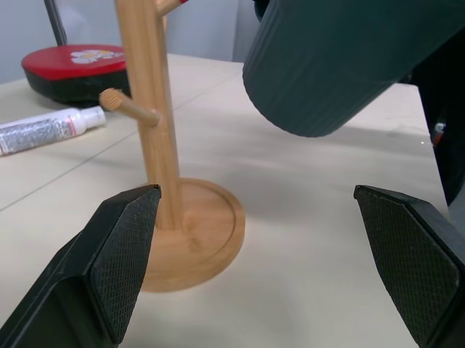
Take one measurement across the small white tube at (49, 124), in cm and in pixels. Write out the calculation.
Real size ~ 3.7 cm
Endpoints: (47, 113), (54, 142)
Size in pixels = sqrt((54 - 47)**2 + (142 - 113)**2) = 30 px
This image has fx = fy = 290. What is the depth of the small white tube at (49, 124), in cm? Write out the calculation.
Depth = focal length * real size / size in pixels = 290 * 3.7 / 30 = 35.8 cm
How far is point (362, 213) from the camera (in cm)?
9.6
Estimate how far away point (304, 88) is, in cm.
14.1
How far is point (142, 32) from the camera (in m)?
0.150
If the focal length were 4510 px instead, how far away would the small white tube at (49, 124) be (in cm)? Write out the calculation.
Depth = focal length * real size / size in pixels = 4510 * 3.7 / 30 = 556.2 cm
